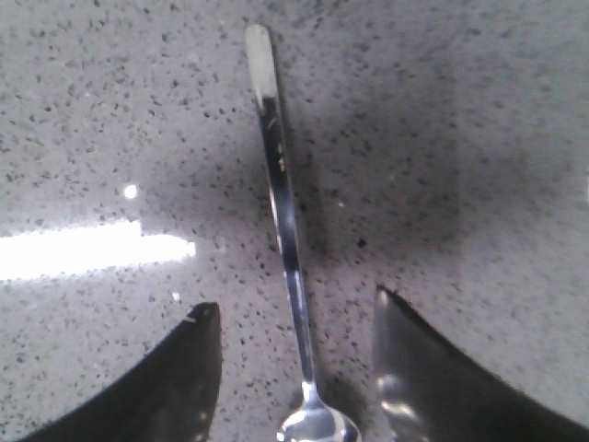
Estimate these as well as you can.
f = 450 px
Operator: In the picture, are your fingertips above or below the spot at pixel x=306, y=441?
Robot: above
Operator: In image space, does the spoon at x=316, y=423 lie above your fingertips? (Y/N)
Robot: N
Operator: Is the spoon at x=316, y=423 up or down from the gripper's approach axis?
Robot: down
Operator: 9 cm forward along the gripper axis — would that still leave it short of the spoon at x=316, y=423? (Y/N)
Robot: N
